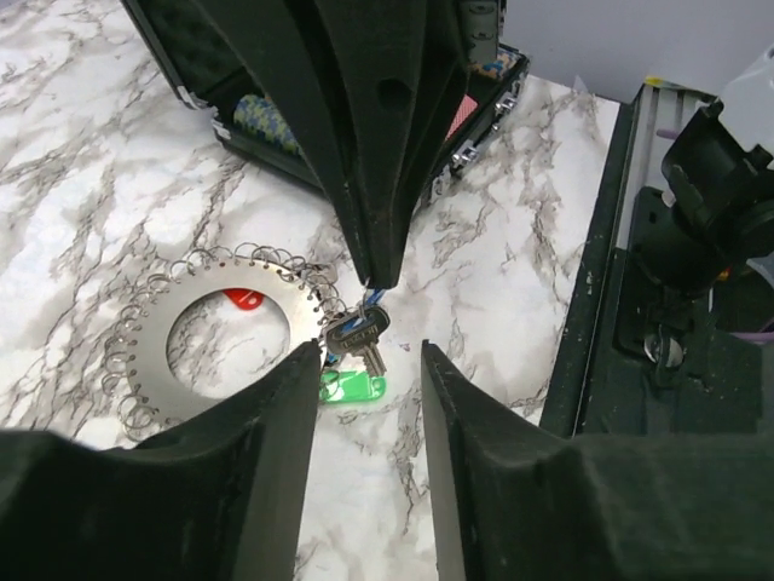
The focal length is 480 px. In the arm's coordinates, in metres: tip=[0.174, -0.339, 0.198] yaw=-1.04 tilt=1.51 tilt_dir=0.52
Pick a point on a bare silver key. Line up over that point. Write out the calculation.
Bare silver key: pixel (353, 335)
Going straight down, the gripper lands at: (356, 496)
Error right in the picture ≈ -0.006 m
Error up in the picture ≈ 0.017 m
Picture right, in the arm's axes = (cos(yaw), sin(yaw)) = (cos(-1.04), sin(-1.04)) = (0.506, -0.862)
Picture up, in the arm's axes = (-sin(yaw), cos(yaw)) = (0.862, 0.506)
Move = error right × picture right + error up × picture up = -0.006 × (0.506, -0.862) + 0.017 × (0.862, 0.506) = (0.012, 0.014) m
Goal = tip + move = (0.174, -0.339) + (0.012, 0.014) = (0.186, -0.325) m
Distance to move = √(0.012² + 0.014²) = 0.018 m
Already lined up (within 0.02 m)? 0.018 < 0.02, so yes
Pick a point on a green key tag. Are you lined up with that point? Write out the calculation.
Green key tag: pixel (340, 386)
Going straight down, the gripper lands at: (356, 496)
Error right in the picture ≈ -0.014 m
Error up in the picture ≈ 0.071 m
Picture right, in the arm's axes = (cos(yaw), sin(yaw)) = (cos(-1.04), sin(-1.04)) = (0.506, -0.862)
Picture up, in the arm's axes = (-sin(yaw), cos(yaw)) = (0.862, 0.506)
Move = error right × picture right + error up × picture up = -0.014 × (0.506, -0.862) + 0.071 × (0.862, 0.506) = (0.054, 0.048) m
Goal = tip + move = (0.174, -0.339) + (0.054, 0.048) = (0.228, -0.291) m
Distance to move = √(0.054² + 0.048²) = 0.072 m
Lined up (within 0.02 m)? 0.072 ≥ 0.02, so no
